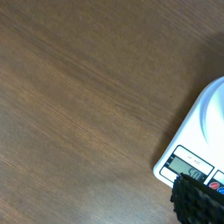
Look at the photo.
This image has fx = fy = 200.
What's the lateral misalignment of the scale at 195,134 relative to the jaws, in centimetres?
17.1 centimetres right
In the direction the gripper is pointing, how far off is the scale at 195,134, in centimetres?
19.1 centimetres
